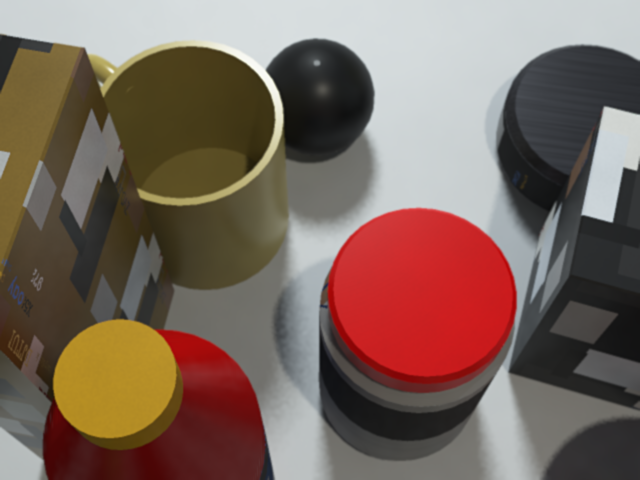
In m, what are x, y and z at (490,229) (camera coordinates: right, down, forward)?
(0.084, -0.005, 0.461)

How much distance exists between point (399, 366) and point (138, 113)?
0.18 m

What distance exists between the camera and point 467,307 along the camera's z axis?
0.32 meters

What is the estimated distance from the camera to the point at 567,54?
0.46 metres

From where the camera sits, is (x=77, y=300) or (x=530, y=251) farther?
(x=530, y=251)

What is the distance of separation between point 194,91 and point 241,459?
8.17 inches

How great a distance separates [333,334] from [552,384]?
14.2 centimetres

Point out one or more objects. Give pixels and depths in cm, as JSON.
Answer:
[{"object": "ball", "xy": [322, 95], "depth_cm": 43.1}, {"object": "jar", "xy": [412, 331], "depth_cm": 31.5}]

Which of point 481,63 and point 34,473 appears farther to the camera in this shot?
point 481,63

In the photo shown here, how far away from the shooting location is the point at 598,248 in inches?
13.00

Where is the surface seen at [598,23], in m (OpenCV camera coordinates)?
(0.153, -0.119, 0.514)

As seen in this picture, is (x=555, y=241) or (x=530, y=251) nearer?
(x=555, y=241)

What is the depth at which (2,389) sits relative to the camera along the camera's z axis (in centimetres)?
29.5

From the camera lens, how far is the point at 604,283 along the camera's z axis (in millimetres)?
325

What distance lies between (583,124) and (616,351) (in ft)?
0.41

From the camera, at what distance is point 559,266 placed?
14.03 inches

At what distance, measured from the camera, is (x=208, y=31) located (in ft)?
1.68

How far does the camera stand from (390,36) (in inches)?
20.07
